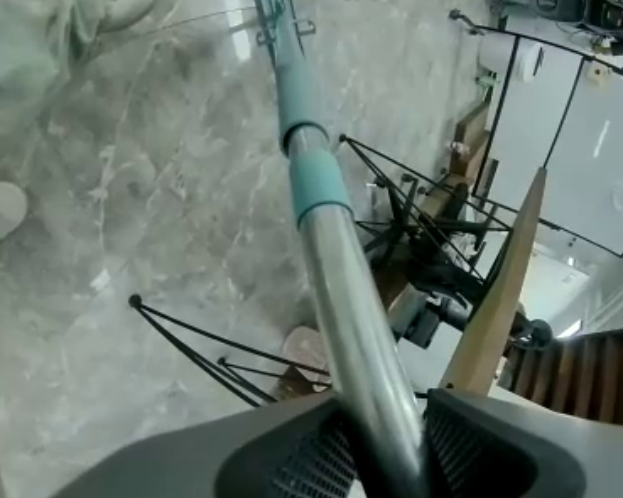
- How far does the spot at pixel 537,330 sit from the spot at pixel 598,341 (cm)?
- It comes to 235.8 cm.
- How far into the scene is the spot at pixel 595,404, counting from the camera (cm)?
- Maybe 120.7 cm.
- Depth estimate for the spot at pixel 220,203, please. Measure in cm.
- Approximately 74.9 cm.
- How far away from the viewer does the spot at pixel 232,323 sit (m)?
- Approximately 0.954 m.
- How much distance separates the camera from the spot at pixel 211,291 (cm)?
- I'd estimate 83.9 cm.
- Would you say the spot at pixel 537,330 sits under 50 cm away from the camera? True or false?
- False.
